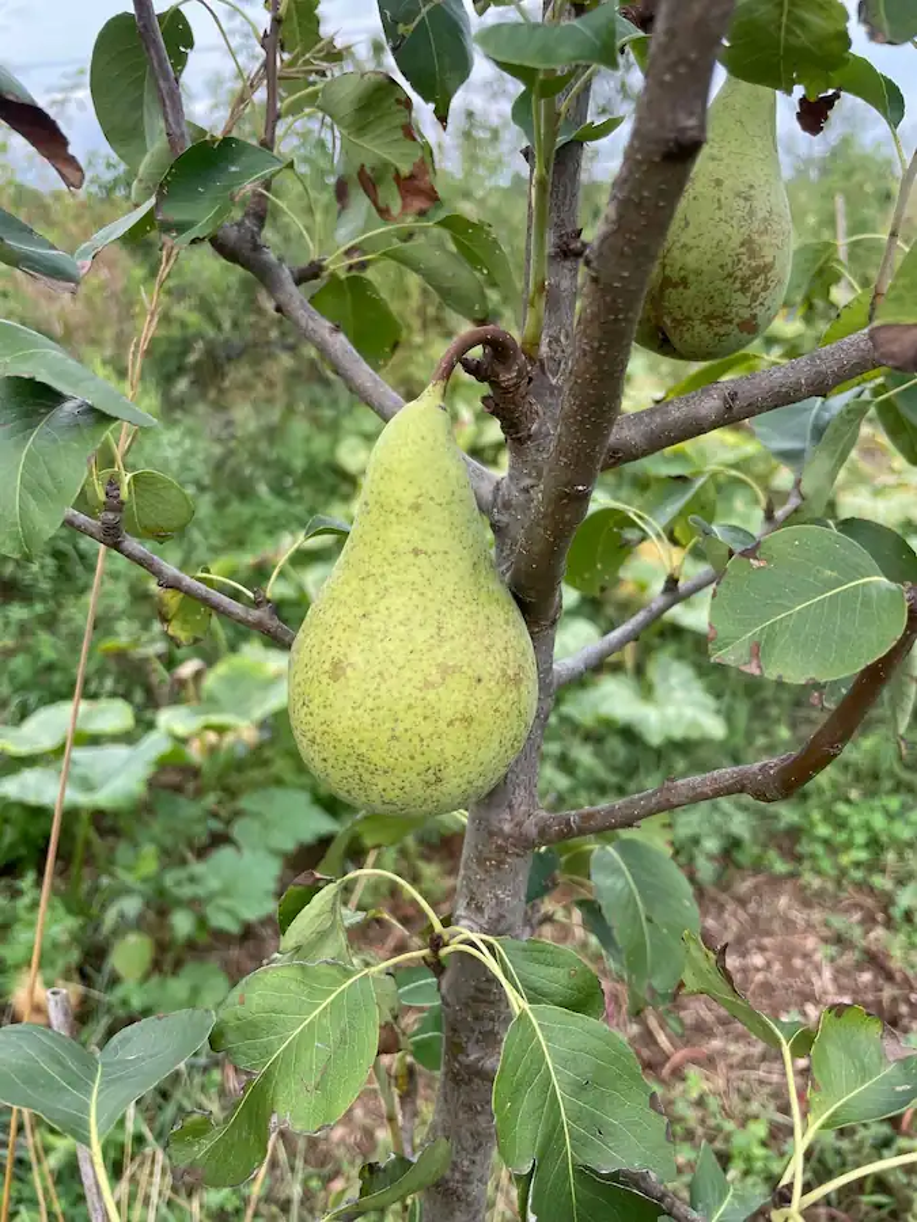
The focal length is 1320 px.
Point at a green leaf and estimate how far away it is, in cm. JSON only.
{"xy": [287, 1061], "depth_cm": 35.4}
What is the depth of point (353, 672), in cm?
34.7
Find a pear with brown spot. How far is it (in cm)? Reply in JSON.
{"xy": [412, 640], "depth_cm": 34.8}
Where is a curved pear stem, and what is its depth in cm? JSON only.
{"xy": [472, 341], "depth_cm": 33.9}
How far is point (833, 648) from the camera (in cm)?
31.4
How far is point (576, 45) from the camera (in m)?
0.262
